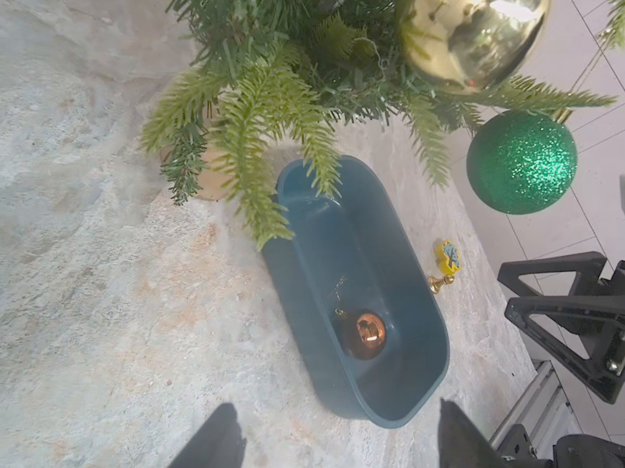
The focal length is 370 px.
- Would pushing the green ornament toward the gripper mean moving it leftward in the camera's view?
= yes
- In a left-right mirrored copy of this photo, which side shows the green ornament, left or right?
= left
